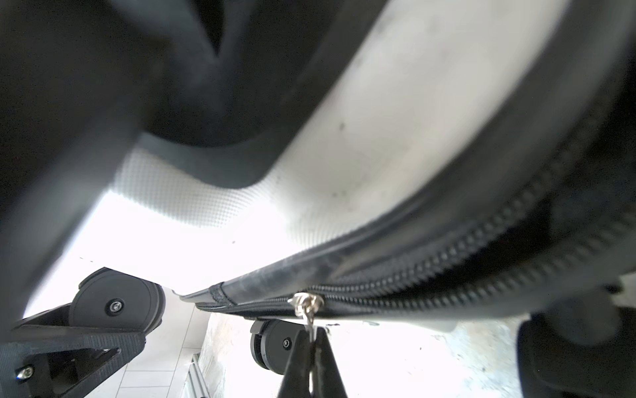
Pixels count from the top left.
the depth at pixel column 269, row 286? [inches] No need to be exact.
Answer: 4 inches
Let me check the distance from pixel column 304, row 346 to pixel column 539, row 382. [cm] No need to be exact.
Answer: 11 centimeters
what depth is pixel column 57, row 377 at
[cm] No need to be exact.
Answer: 19 centimeters
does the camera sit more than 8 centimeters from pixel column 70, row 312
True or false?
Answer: true
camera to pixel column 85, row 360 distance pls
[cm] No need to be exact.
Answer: 20 centimeters
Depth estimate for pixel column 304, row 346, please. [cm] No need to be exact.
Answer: 8 centimeters
